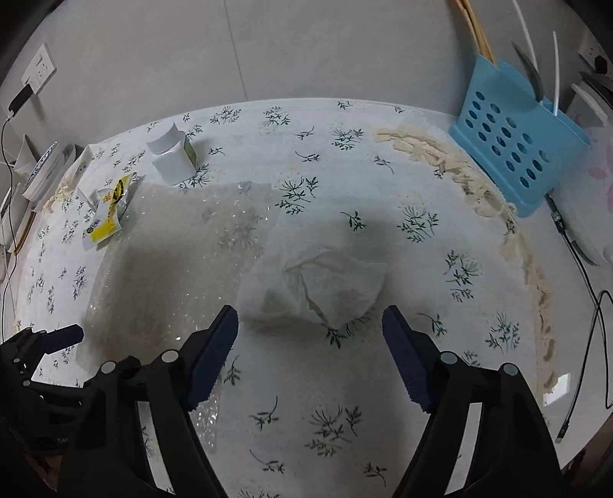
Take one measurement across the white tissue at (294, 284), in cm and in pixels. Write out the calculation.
Physical span ≈ 10.6 cm
Opposite edges: (243, 281), (379, 291)
Span in the image = √((379 − 243)² + (291 − 281)²) = 136 px
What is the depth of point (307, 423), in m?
0.13
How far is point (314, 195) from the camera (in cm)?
21.3
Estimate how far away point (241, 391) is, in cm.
14.4
